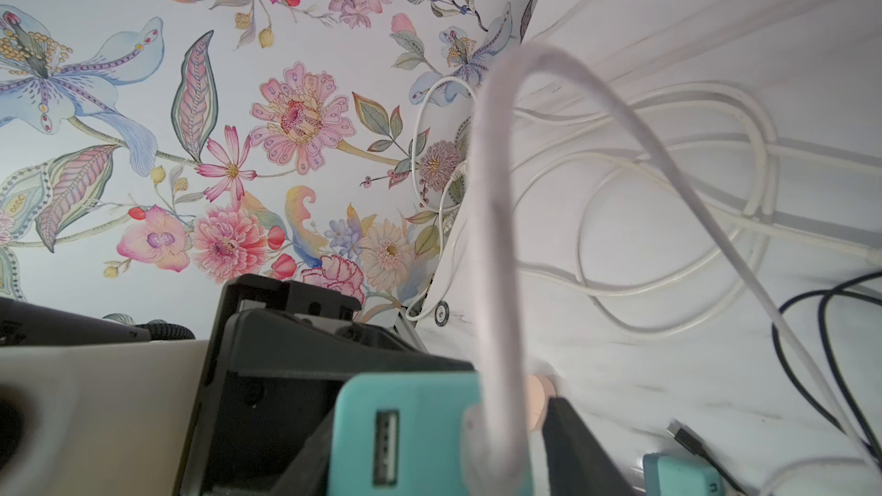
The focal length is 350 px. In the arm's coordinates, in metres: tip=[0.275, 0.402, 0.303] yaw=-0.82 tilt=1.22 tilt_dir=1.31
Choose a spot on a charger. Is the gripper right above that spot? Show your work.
Charger: at (412, 459)
Where the gripper would land: (790, 423)
Gap right in the picture ≈ 0.018 m (measured parallel to the ground, though from here the point appears left of the landing spot)
Gap up in the picture ≈ -0.004 m
Picture right, in the arm's axes = (cos(yaw), sin(yaw)) = (cos(-0.82), sin(-0.82)) = (0.682, -0.731)
Picture up, in the arm's axes = (-sin(yaw), cos(yaw)) = (0.731, 0.682)
Move = gap right × picture right + gap up × picture up = 0.018 × (0.682, -0.731) + (-0.004) × (0.731, 0.682) = (0.009, -0.016) m
Goal = tip + move = (0.275, 0.402) + (0.009, -0.016) = (0.284, 0.386) m
Length of the move = √(0.009² + (-0.016)²) = 0.018 m
Lined up (within 0.02 m)? 0.018 < 0.02, so yes
